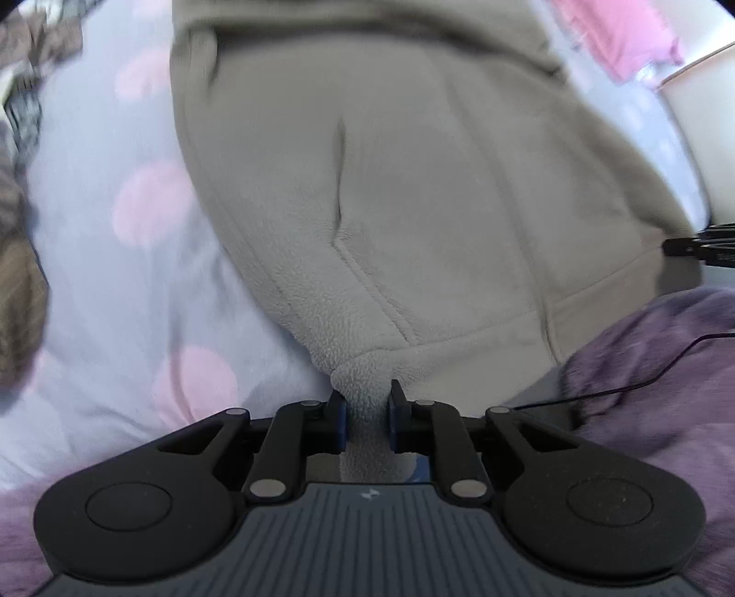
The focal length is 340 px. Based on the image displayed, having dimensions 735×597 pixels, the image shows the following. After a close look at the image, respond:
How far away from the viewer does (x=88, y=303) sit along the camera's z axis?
21.2 centimetres

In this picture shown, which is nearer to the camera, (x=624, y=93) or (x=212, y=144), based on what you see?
(x=212, y=144)

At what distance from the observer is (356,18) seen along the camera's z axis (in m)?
0.260

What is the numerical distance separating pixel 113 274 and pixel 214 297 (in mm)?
98

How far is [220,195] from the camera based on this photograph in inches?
8.97

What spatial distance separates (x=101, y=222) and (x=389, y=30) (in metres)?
0.348

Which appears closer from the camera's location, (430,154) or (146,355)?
(146,355)

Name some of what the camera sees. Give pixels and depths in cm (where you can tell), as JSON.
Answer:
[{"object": "beige fleece zip jacket", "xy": [391, 193], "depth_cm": 26.7}, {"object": "purple fluffy blanket", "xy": [653, 377]}]

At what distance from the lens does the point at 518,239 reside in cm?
29.8

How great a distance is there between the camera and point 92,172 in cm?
21.7

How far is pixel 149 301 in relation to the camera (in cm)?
22.8

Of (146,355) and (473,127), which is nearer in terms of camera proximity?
(146,355)

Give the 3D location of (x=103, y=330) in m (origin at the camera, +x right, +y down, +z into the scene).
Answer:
(-0.213, 0.017, 0.214)

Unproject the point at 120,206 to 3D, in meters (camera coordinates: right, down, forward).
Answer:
(-0.211, -0.088, 0.226)

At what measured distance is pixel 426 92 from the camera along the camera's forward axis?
0.965 ft

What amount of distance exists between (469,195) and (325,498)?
0.942ft

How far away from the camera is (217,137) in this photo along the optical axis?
230 millimetres

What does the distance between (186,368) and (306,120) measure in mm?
220
